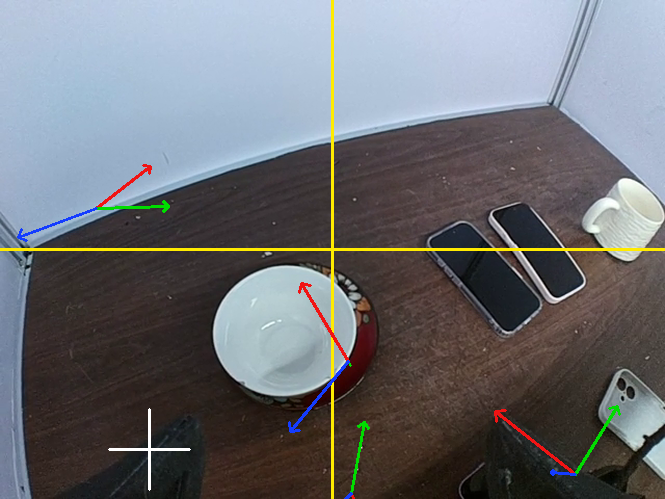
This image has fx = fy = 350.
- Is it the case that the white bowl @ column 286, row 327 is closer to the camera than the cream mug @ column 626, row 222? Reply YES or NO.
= YES.
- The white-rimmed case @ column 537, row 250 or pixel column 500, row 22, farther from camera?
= pixel column 500, row 22
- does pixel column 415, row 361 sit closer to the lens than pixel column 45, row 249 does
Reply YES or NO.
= YES.
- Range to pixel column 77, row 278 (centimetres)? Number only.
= 38.0
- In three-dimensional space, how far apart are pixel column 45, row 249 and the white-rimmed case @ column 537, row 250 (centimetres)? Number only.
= 71.2
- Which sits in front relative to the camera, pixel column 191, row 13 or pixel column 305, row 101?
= pixel column 191, row 13
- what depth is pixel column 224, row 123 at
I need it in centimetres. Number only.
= 46.8
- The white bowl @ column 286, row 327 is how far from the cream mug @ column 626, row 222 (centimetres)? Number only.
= 46.3
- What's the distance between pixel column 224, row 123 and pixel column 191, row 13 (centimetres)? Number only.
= 17.2
